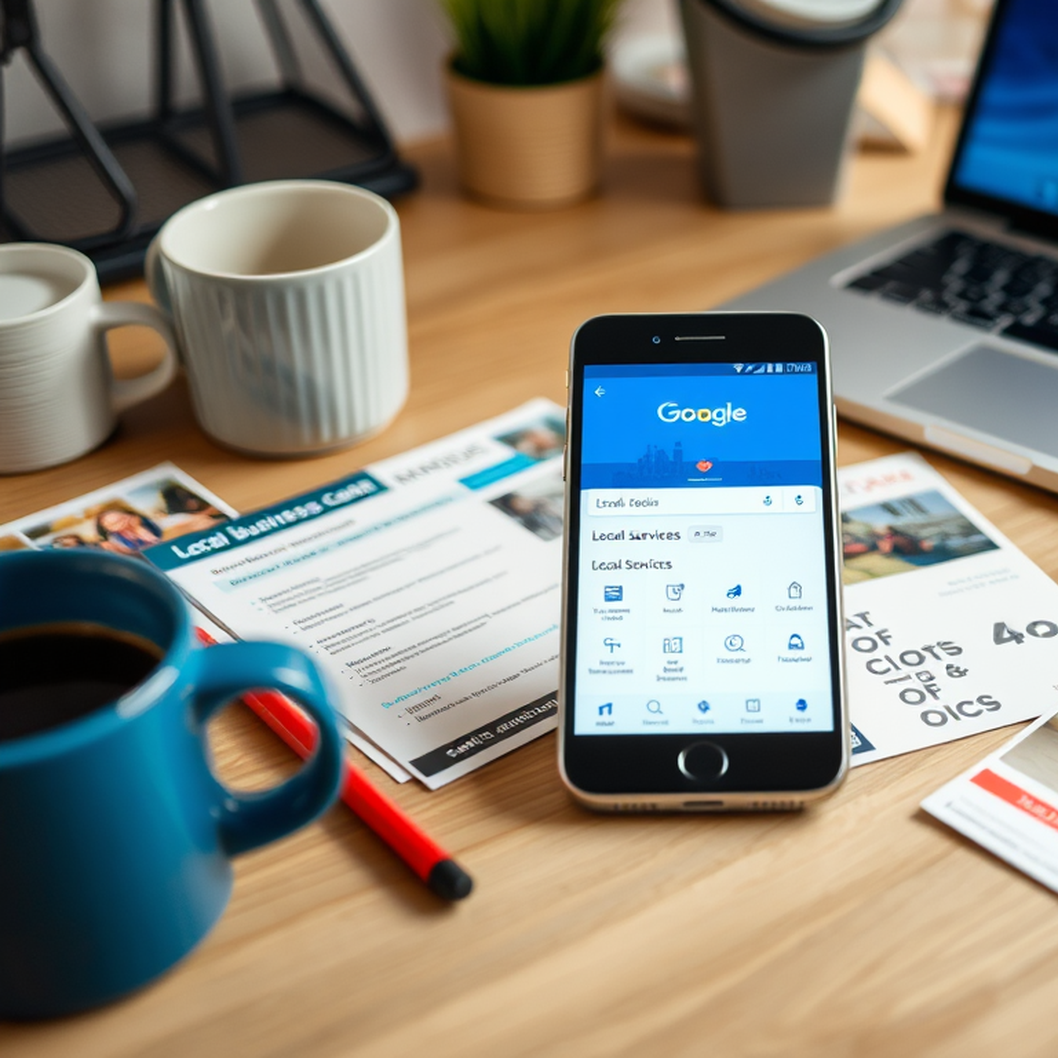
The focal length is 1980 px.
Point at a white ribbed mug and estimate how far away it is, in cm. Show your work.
Location: (288, 313)
Edge pixels: (245, 186), (331, 449)
Span in pixels = √((331 − 245)² + (449 − 186)²) = 277 px
Physical span ≈ 8.7 cm
Distance = focal length × physical span ÷ span in pixels = 1980 × 8.7 ÷ 277 = 62.2 cm
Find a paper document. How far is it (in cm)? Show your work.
Location: (412, 590)
Edge pixels: (143, 555), (555, 595)
Span in pixels = √((555 − 143)² + (595 − 555)²) = 414 px
Physical span ≈ 12.3 cm
Distance = focal length × physical span ÷ span in pixels = 1980 × 12.3 ÷ 414 = 58.8 cm
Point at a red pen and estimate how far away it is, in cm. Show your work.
Location: (362, 798)
Edge pixels: (196, 634), (464, 896)
Span in pixels = √((464 − 196)² + (896 − 634)²) = 375 px
Physical span ≈ 9.5 cm
Distance = focal length × physical span ÷ span in pixels = 1980 × 9.5 ÷ 375 = 50.2 cm
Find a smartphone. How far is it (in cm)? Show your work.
Location: (703, 566)
Edge pixels: (699, 316), (703, 807)
Span in pixels = √((703 − 699)² + (807 − 316)²) = 491 px
Physical span ≈ 13.1 cm
Distance = focal length × physical span ÷ span in pixels = 1980 × 13.1 ÷ 491 = 52.8 cm
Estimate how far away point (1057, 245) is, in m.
0.747
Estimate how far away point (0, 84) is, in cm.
76.4
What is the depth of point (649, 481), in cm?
54.0
